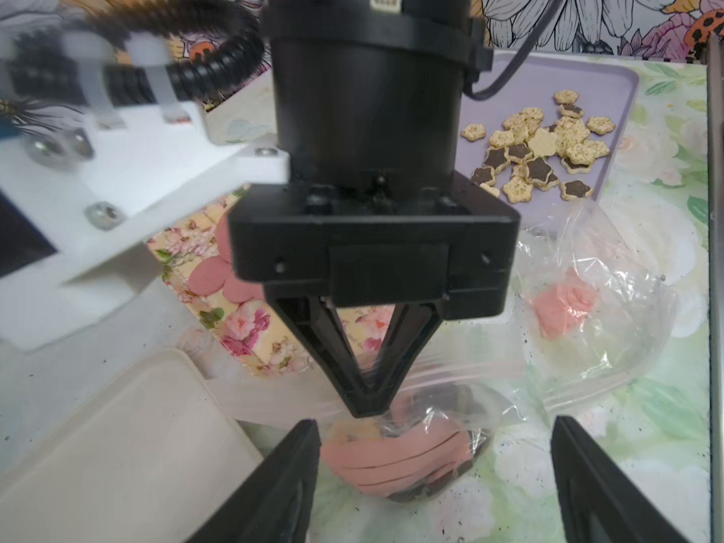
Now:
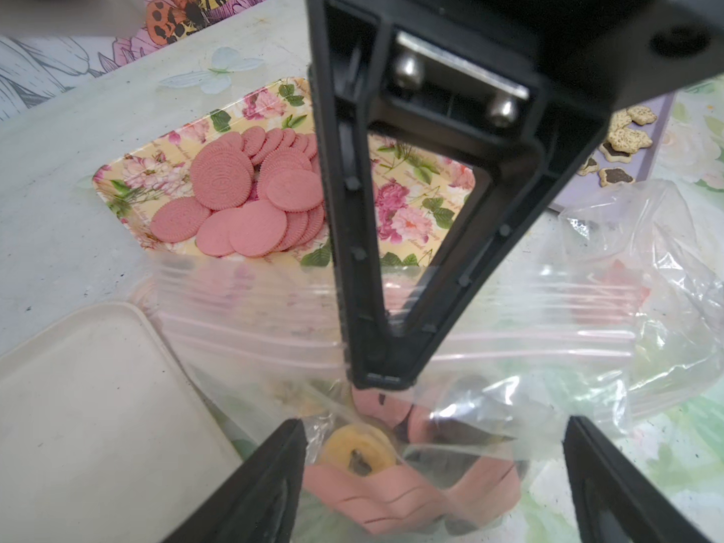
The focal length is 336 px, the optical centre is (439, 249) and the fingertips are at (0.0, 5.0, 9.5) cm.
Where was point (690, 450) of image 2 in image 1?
[634, 425]
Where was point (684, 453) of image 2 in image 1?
[629, 429]
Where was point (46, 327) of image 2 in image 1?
[119, 374]
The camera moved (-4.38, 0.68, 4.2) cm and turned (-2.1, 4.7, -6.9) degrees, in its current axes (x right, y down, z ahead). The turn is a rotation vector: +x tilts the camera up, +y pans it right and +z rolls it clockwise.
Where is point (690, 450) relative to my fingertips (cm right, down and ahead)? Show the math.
In image 1: (634, 425)
Lens distortion: small
Corrected for the turn = (634, 425) rotated by (2.1, -4.7, 6.9) degrees = (575, 422)
Shift in x = 575 - 690 = -115 px
Pixels from centre = 575 - 439 = 136 px
Depth = (focal length × move right - pixels from centre × move ahead) / shift = (336 × (-4.38) - 136 × 4.2) / (-115) = (-1471.68 - 571.2) / (-115) = -2042.88 / (-115) = 17.8 cm
Right of the camera ≈ 13.4 cm
Down from the camera ≈ 10.1 cm
From the fingertips = (right, down, depth) - fingertips = (13.4, 10.1, 17.8) - (0.0, 5.0, 9.5) = (13.4, 5.1, 8.3) cm
If I closed now, would that point be between the fingertips? no
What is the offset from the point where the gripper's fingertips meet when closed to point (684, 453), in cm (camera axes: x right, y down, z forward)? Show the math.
In image 1: (629, 429)
Lens distortion: small
Corrected for the turn = (629, 429) rotated by (2.1, -4.7, 6.9) degrees = (570, 426)
Shift in x = 570 - 684 = -114 px
Pixels from centre = 570 - 439 = 131 px
Depth = (focal length × move right - pixels from centre × move ahead) / shift = (336 × (-4.38) - 131 × 4.2) / (-114) = (-1471.68 - 550.2) / (-114) = -2021.88 / (-114) = 17.7 cm
Right of the camera ≈ 13.0 cm
Down from the camera ≈ 10.1 cm
From the fingertips = (right, down, depth) - fingertips = (13.0, 10.1, 17.7) - (0.0, 5.0, 9.5) = (13.0, 5.1, 8.2) cm
If I closed now, would that point be between the fingertips? no
